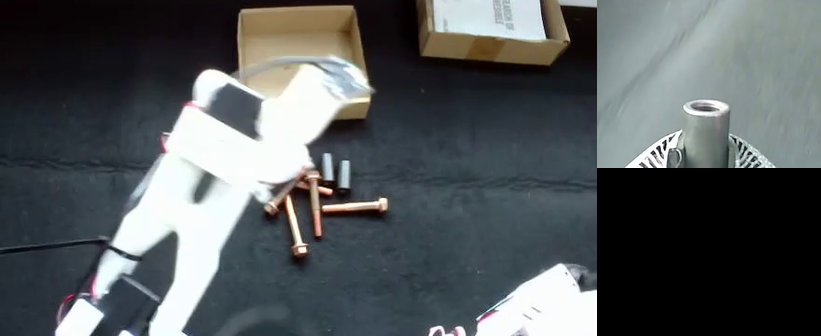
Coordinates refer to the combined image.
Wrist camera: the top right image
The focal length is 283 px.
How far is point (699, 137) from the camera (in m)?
0.116
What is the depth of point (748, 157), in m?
0.114
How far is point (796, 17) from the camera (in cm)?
38.1
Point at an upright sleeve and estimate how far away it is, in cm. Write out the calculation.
Location: (706, 161)
Opposite edges: (683, 145), (728, 148)
Size in the image = sqrt((728 - 683)^2 + (148 - 145)^2) = 45 px
Physical size ≈ 2.0 cm
Distance = focal length * physical size / size in the image = 283 * 2.0 / 45 = 12.6 cm
